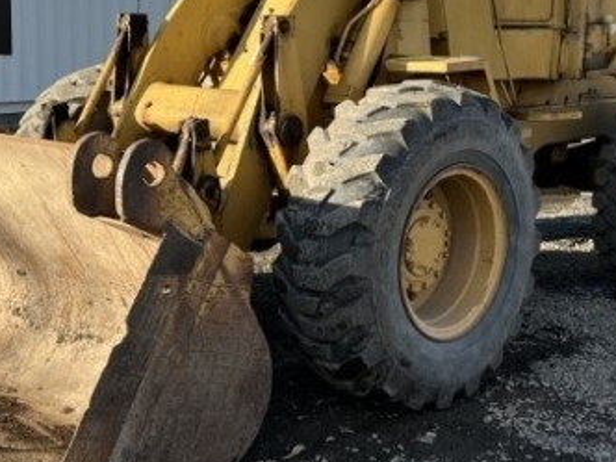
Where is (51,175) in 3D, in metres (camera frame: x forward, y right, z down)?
(4.19, -0.97, -0.21)

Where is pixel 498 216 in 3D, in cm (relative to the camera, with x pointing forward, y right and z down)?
(491, 80, -7)

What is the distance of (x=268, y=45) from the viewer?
184 inches

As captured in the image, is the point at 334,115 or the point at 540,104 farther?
the point at 540,104

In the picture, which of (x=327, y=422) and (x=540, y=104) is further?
(x=540, y=104)

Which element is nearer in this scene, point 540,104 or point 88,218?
point 88,218

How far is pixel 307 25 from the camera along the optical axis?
192 inches

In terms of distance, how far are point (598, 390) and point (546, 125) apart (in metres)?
1.56

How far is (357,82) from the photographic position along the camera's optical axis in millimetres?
4992

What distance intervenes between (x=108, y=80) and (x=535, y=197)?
2.11m

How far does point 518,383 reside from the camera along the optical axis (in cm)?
523

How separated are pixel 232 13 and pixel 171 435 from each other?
263 centimetres

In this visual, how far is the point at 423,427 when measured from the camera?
183 inches

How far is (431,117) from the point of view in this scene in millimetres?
4366

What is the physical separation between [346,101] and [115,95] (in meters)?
1.35

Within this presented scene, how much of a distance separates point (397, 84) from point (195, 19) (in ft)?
3.78

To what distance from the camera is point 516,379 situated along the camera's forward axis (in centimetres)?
527

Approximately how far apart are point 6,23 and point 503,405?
36.4ft

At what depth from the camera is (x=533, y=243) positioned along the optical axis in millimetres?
5047

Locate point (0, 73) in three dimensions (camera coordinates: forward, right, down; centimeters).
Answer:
(1447, -404, -207)

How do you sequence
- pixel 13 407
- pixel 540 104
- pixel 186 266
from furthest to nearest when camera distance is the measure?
pixel 540 104
pixel 13 407
pixel 186 266

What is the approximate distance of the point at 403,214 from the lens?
4.33 metres

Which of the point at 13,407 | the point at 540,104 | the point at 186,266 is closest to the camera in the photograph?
the point at 186,266
